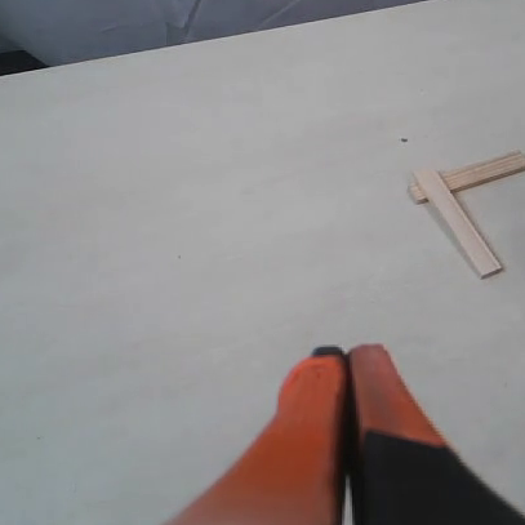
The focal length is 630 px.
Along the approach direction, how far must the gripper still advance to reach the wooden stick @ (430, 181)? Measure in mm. 414 mm
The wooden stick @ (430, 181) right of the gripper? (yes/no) yes
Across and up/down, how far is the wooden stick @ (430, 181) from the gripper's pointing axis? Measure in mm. right by 71 mm; down by 84 mm
